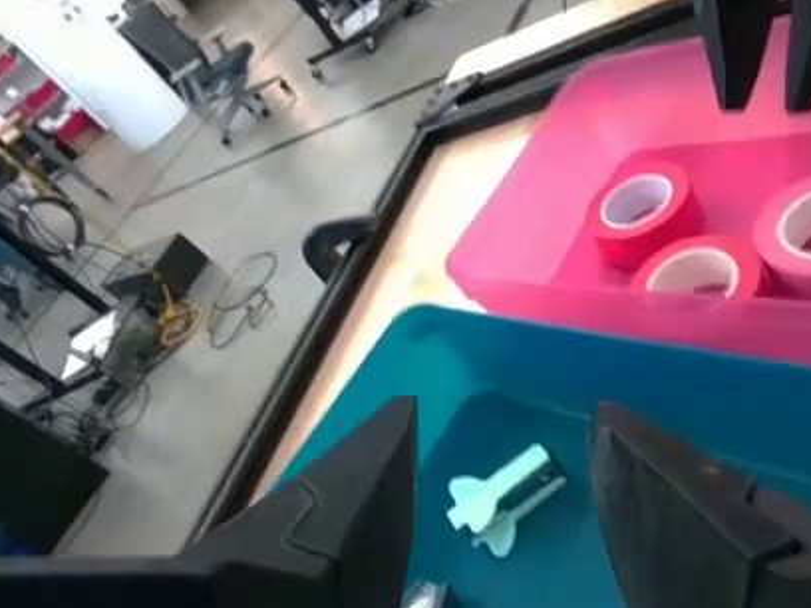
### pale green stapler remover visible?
yes

